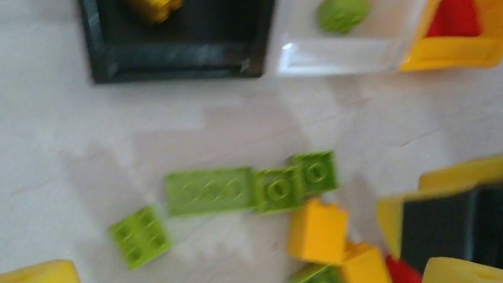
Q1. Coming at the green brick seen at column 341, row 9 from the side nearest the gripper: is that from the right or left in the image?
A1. left

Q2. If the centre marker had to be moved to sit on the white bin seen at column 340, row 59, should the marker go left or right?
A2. right

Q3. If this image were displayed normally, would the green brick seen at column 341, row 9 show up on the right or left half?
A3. right

